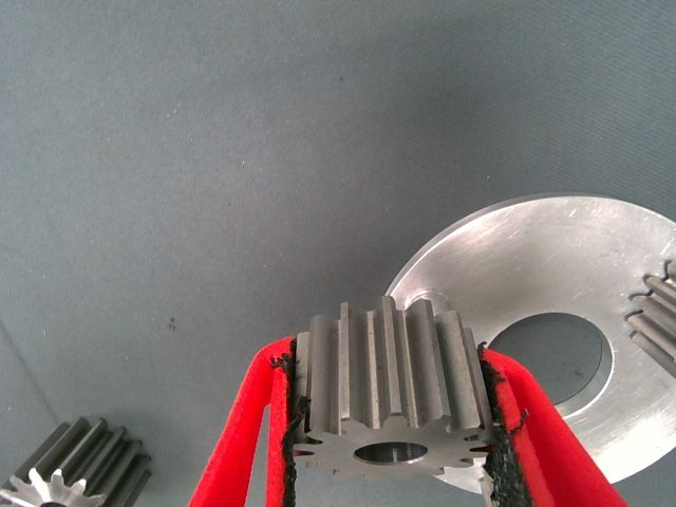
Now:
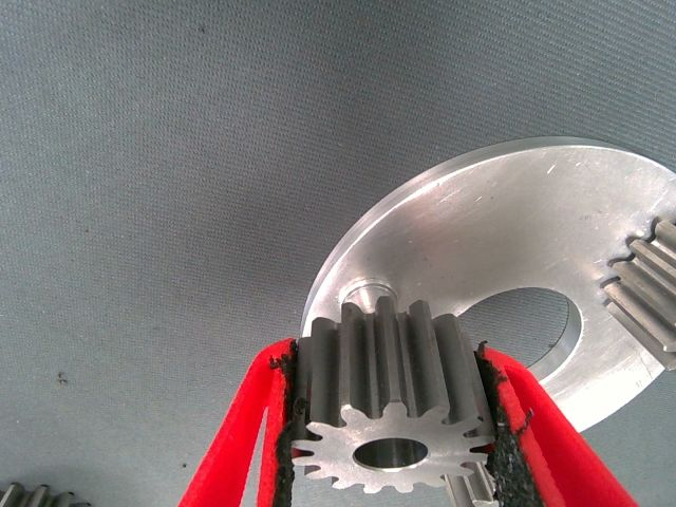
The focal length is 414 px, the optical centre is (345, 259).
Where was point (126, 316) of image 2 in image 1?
[234, 278]
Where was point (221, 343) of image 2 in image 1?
[298, 316]
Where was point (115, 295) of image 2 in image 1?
[232, 258]
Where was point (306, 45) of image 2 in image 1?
[406, 96]
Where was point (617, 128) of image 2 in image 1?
[633, 181]
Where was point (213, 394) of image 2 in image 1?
hidden
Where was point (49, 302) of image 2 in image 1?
[185, 256]
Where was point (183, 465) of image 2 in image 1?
hidden
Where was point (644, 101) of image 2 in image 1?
[654, 163]
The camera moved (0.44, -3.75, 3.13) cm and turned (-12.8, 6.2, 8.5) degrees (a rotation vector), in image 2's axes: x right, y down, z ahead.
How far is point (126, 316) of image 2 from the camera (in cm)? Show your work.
Same point in image 1: (234, 278)
Lens distortion: small
With the camera's turn undone = (234, 278) rotated by (12.8, -6.2, -8.5) degrees = (180, 205)
Shift in y = 205 − 316 = -111 px
Pixels from centre = 205 − 259 = -54 px
Depth = (focal length × move down − pixels from centre × move ahead) / shift = (414 × (-3.75) − (-54) × 3.13) / (-111) = (-1552.5 − (-169.02)) / (-111) = -1383.48 / (-111) = 12.5 cm
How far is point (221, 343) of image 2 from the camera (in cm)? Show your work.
Same point in image 1: (298, 316)
Lens distortion: small
With the camera's turn undone = (298, 316) rotated by (12.8, -6.2, -8.5) degrees = (255, 233)
Shift in y = 233 − 343 = -110 px
Pixels from centre = 233 − 259 = -26 px
Depth = (focal length × move down − pixels from centre × move ahead) / shift = (414 × (-3.75) − (-26) × 3.13) / (-110) = (-1552.5 − (-81.38)) / (-110) = -1471.12 / (-110) = 13.4 cm
